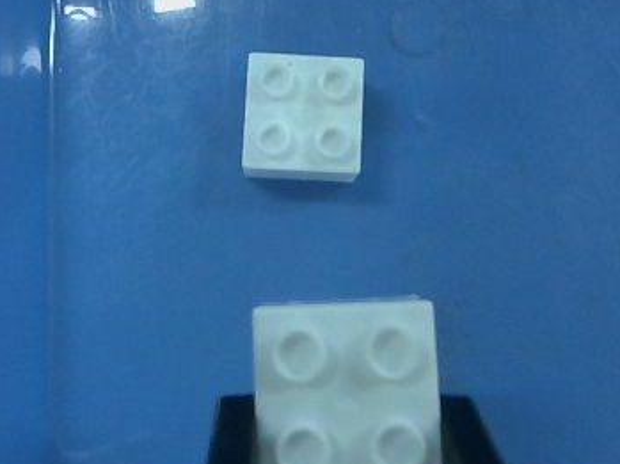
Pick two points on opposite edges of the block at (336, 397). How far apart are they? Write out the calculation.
Actual size ≈ 3.1 cm
Opposite edges: (254, 401), (437, 394)
Apparent size = √((437 − 254)² + (401 − 394)²) = 183 px
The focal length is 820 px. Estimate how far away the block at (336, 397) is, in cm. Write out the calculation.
Distance from the camera = focal length × actual size ÷ apparent size = 820 × 3.1 ÷ 183 = 13.9 cm
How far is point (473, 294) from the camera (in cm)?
23.3
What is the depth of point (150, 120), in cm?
24.0
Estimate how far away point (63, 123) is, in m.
0.24
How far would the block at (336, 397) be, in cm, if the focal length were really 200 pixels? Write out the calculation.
Distance from the camera = focal length × actual size ÷ apparent size = 200 × 3.1 ÷ 183 = 3.4 cm
